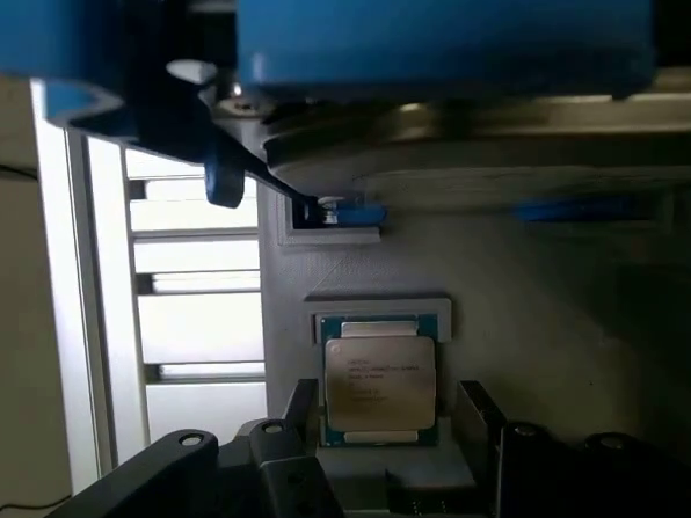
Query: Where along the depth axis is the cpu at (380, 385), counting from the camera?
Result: About 6.7 inches.
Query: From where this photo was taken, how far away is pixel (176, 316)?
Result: About 7.6 inches from the camera.
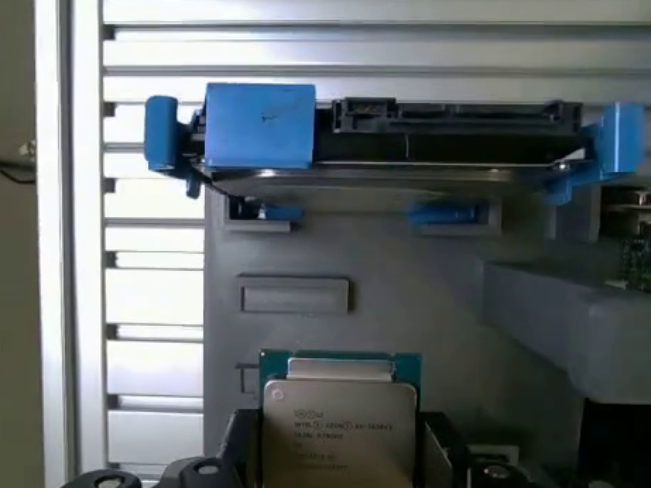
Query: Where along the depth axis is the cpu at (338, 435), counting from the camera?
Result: About 5.6 inches.
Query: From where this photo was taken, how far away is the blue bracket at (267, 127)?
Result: About 5.1 inches from the camera.
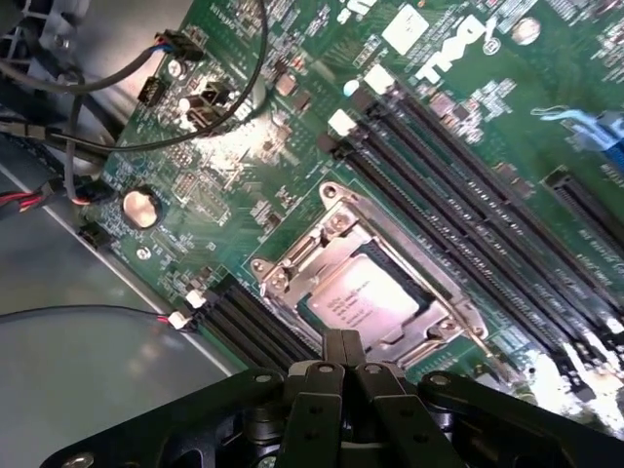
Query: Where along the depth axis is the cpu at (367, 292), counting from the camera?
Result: About 7.1 inches.
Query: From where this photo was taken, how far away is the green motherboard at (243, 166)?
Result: About 7.2 inches from the camera.
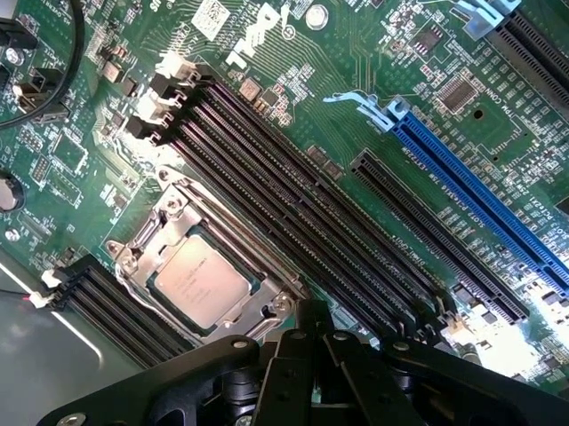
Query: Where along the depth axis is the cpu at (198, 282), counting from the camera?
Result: About 6.8 inches.
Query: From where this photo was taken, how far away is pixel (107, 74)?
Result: About 6.0 inches from the camera.
